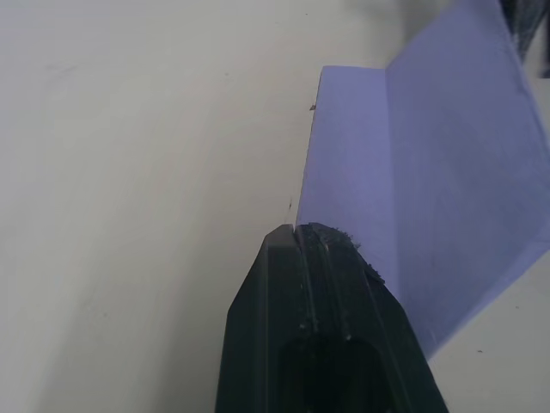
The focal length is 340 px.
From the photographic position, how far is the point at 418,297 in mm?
81

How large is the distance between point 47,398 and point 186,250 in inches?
2.13

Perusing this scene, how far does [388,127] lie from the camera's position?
0.127 metres

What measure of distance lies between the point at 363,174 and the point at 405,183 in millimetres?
14

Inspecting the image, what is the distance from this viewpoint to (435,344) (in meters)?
0.074

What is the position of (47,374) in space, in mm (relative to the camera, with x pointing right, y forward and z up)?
(-64, 94, -48)

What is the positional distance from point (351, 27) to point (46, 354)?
0.190m

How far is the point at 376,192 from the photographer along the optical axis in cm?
10.8

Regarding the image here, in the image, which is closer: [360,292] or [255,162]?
[360,292]

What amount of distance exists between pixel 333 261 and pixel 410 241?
0.036 m

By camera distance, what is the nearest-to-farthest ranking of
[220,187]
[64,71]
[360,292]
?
[360,292] → [220,187] → [64,71]

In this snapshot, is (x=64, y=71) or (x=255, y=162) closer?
(x=255, y=162)

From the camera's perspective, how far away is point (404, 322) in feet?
0.203

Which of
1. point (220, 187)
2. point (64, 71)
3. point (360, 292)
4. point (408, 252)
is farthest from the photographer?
point (64, 71)

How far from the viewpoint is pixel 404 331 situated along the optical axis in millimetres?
60

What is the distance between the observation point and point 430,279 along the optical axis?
0.268ft

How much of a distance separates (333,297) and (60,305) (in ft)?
0.301

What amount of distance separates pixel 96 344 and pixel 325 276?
0.075 metres

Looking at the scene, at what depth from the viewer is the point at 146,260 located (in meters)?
0.112

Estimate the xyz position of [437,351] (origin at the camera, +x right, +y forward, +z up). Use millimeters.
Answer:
(35, 73, -32)

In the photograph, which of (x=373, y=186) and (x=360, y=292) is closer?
(x=360, y=292)

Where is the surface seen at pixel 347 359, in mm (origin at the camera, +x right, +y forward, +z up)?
(12, 56, -26)

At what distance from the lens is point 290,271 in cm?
6.6
